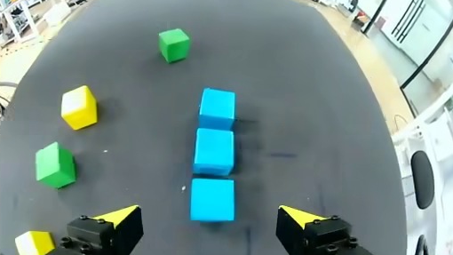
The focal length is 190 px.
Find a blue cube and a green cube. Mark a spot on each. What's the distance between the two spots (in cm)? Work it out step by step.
Blue cube: at (211, 194), depth ≈ 13.0 cm
Green cube: at (173, 42), depth ≈ 19.6 cm
Offset across the image ≈ 16.3 cm
Depth offset = 19.6 - 13.0 = 6.6 cm
Total distance = sqrt(offset across the image^2 + depth offset^2) = sqrt(16.3^2 + 6.6^2) = 17.6 cm
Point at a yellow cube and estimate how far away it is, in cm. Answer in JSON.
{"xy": [79, 113], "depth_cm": 14.6}
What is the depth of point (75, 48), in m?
0.218
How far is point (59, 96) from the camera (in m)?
0.177
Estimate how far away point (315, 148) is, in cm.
19.2
